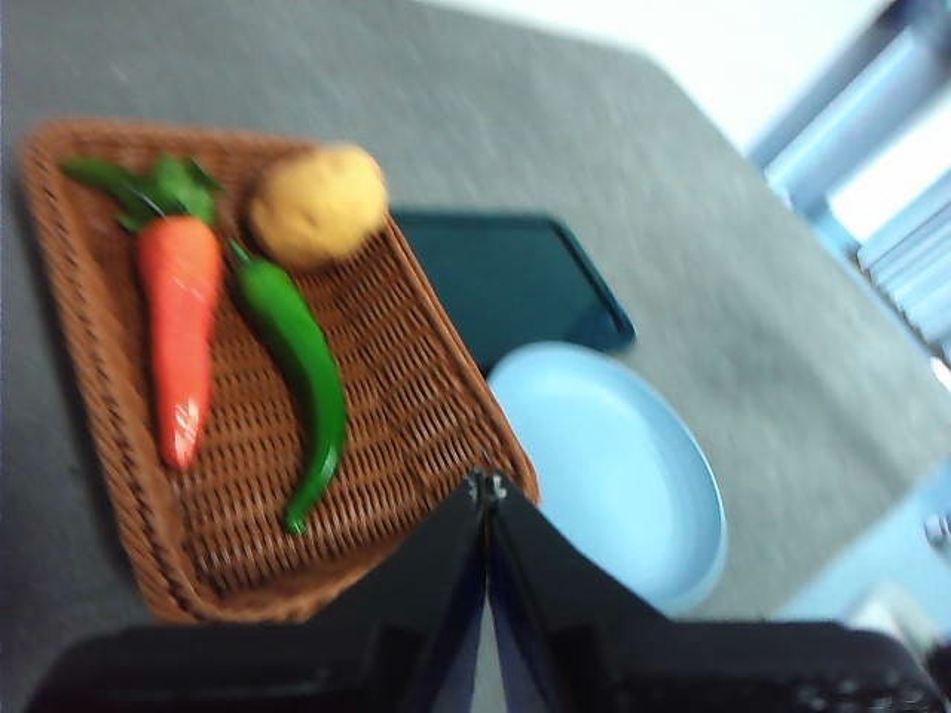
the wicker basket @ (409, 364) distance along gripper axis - 0.262 m
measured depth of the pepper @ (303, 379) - 0.366 m
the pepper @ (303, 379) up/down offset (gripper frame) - 0.067 m down
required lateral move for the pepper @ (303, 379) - Left
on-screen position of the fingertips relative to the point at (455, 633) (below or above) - Above
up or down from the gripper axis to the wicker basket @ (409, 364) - Down
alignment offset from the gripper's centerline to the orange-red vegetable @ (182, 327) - 0.154 m to the left and 0.034 m down
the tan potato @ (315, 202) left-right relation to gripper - Left
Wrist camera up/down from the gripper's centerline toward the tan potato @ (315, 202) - Up
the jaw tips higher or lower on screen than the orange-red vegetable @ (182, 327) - Lower
